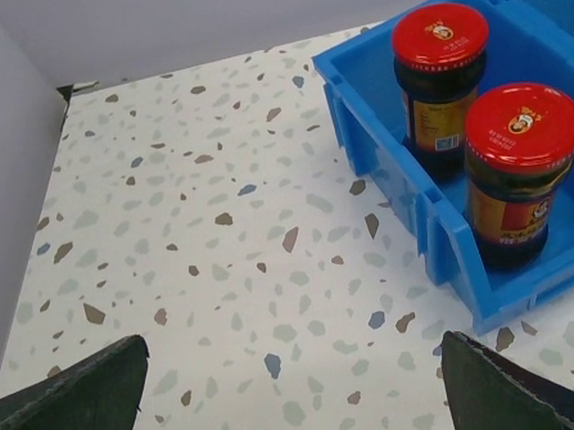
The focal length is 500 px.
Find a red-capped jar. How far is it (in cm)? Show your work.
Location: (524, 127)
Edge pixels: (469, 176), (565, 176)
Size in pixels = 565 - 469 = 96 px
Real size ≈ 5.5 cm
Distance from the camera = focal length × real size / size in pixels = 500 × 5.5 / 96 = 28.6 cm
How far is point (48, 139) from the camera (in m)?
0.627
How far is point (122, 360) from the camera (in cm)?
13.0
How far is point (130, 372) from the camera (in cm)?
13.5
